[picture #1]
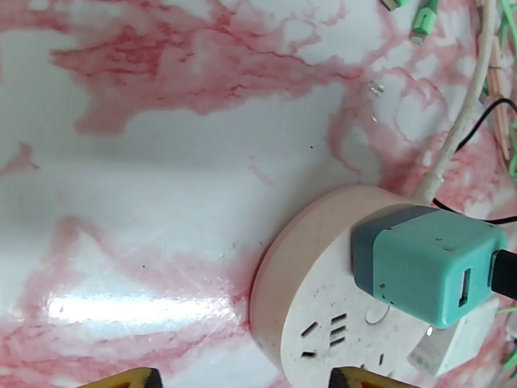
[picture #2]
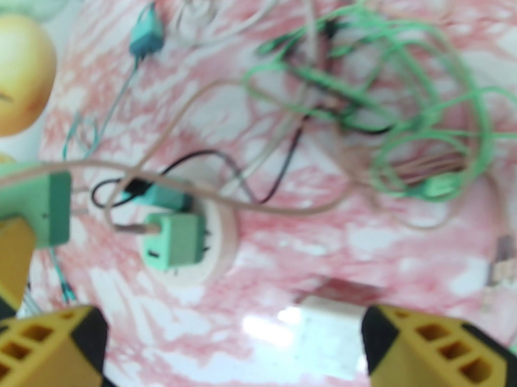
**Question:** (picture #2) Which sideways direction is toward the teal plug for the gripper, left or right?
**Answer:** Left

